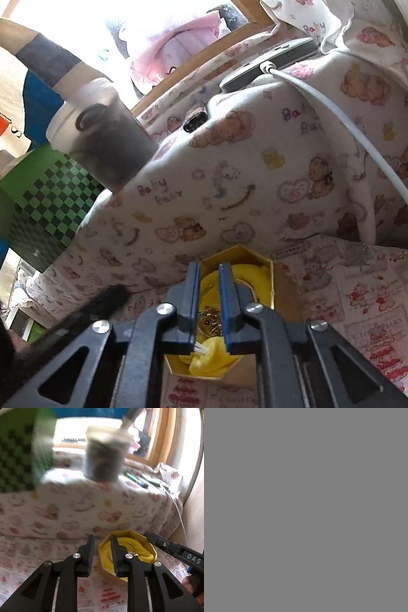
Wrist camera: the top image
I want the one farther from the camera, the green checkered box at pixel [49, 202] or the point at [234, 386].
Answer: green checkered box at pixel [49, 202]
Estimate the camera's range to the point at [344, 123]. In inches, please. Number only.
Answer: 2.9
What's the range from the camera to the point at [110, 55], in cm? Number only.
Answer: 51.5
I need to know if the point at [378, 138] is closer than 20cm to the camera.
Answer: Yes.
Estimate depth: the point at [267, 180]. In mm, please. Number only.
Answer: 157
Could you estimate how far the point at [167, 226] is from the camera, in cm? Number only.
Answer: 20.8
